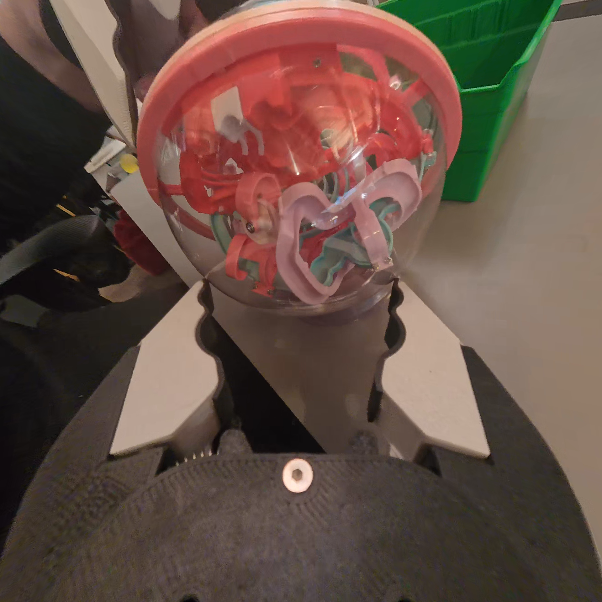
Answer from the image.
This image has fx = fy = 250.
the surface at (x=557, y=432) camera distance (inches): 5.1
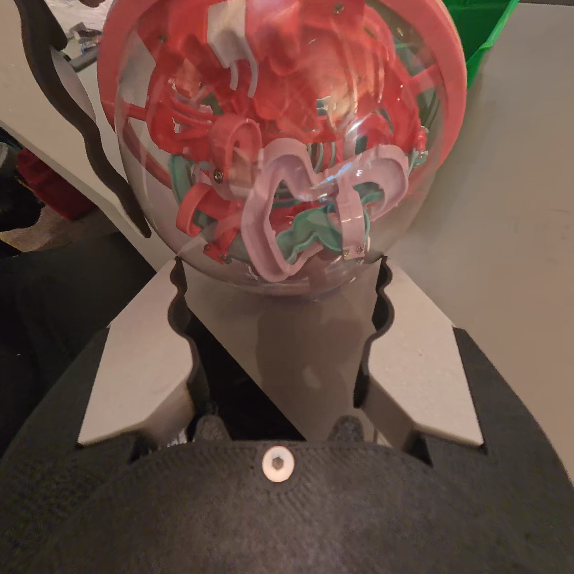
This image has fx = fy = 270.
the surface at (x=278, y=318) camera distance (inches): 8.3
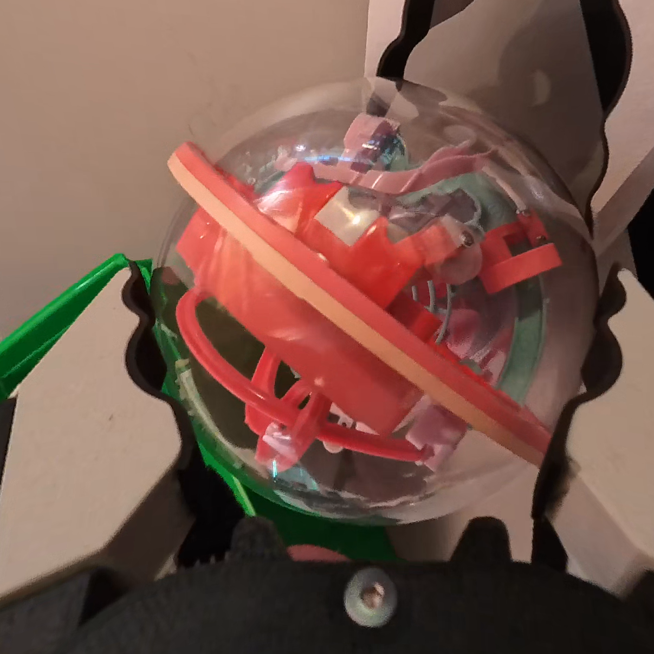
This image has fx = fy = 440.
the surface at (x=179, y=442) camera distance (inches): 3.0
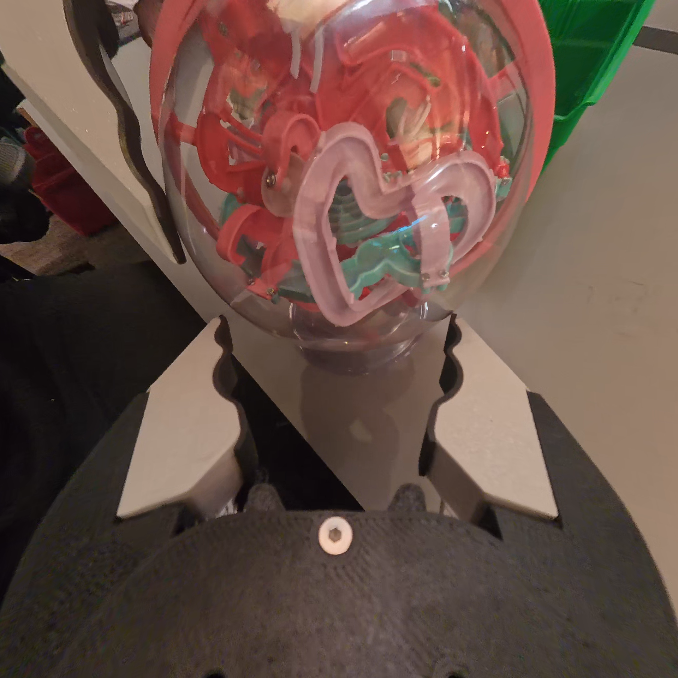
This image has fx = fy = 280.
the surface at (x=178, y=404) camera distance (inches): 3.1
